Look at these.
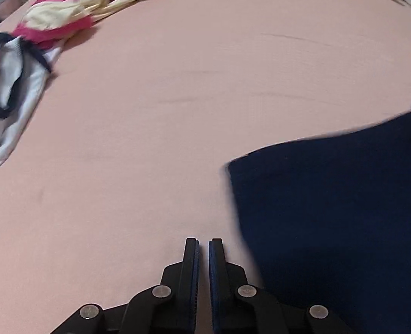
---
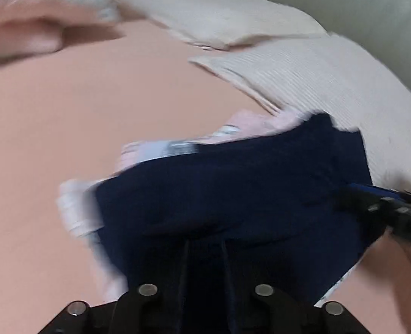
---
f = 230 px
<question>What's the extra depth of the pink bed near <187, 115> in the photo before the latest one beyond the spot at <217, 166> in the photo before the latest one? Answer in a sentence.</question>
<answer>The range offset of the pink bed near <187, 115> in the photo before the latest one beyond the spot at <217, 166> in the photo before the latest one is 2.4 centimetres.</answer>
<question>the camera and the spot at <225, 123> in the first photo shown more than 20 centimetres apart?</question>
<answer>No.</answer>
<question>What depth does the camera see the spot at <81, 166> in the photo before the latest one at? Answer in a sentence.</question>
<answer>Measured from the camera, the spot at <81, 166> in the photo before the latest one is 16.0 centimetres away.</answer>
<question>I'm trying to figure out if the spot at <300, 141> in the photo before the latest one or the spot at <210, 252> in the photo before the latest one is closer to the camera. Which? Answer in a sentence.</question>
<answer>From the camera's viewpoint, the closer of the spot at <300, 141> in the photo before the latest one and the spot at <210, 252> in the photo before the latest one is the spot at <210, 252> in the photo before the latest one.</answer>
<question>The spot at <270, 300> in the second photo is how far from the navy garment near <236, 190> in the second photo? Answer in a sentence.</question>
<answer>Going straight from the navy garment near <236, 190> in the second photo to the spot at <270, 300> in the second photo covers 7.5 centimetres.</answer>
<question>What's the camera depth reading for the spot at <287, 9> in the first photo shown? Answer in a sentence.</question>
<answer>The distance between the lens and the spot at <287, 9> in the first photo shown is 27.2 centimetres.</answer>
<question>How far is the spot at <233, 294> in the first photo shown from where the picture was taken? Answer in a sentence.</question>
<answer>Relative to the camera, the spot at <233, 294> in the first photo shown sits at a depth of 7.3 centimetres.</answer>
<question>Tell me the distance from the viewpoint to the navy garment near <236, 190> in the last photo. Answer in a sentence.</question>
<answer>From where the picture was taken, the navy garment near <236, 190> in the last photo is about 13.4 centimetres away.</answer>
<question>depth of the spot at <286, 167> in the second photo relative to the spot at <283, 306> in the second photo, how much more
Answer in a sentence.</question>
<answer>Seen from the camera, the spot at <286, 167> in the second photo lies further off than the spot at <283, 306> in the second photo by about 8.9 centimetres.</answer>
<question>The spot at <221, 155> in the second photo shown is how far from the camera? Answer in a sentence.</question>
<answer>The distance from the camera to the spot at <221, 155> in the second photo shown is 14.7 centimetres.</answer>
